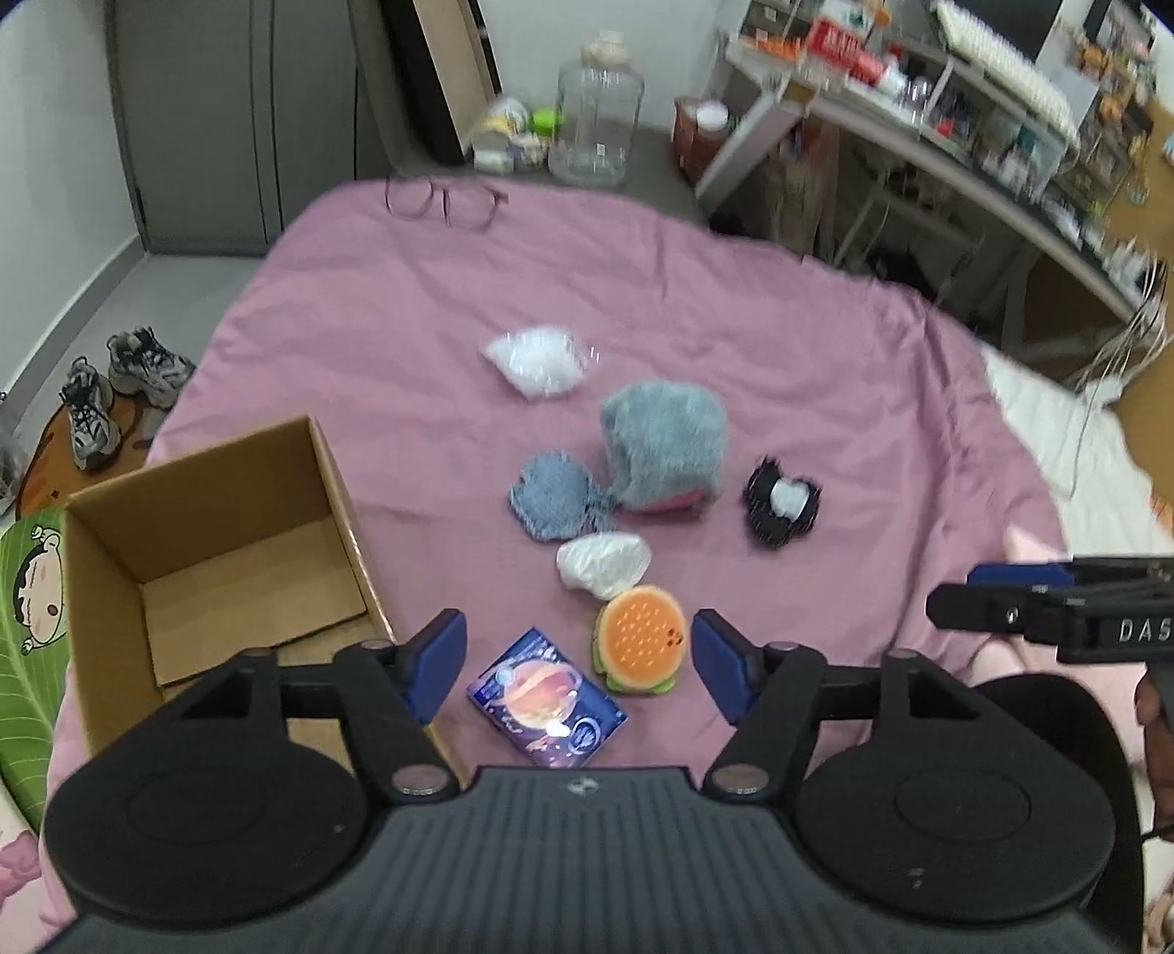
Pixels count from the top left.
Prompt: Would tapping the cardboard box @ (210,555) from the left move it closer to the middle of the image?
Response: yes

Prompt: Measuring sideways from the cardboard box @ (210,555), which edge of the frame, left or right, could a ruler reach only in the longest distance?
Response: right

